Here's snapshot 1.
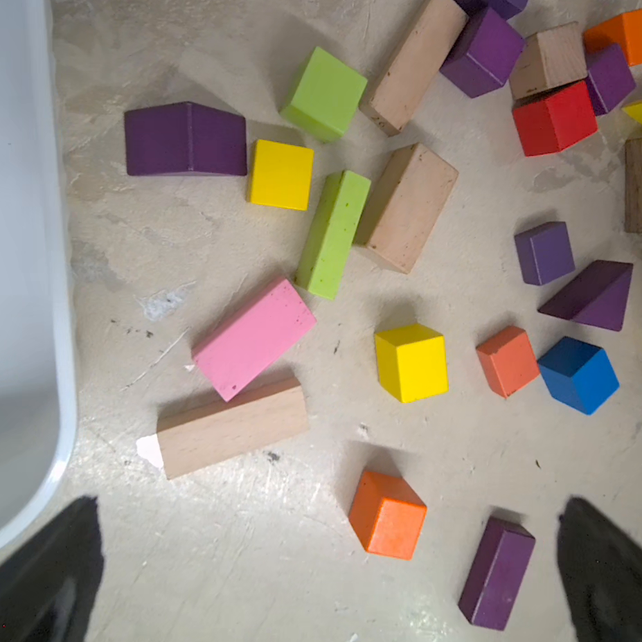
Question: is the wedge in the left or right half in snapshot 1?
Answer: Left

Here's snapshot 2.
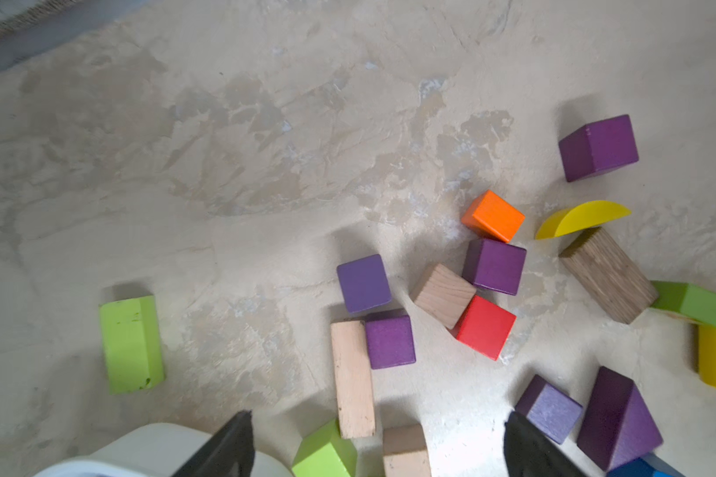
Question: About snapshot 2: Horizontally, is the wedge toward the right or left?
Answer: Right

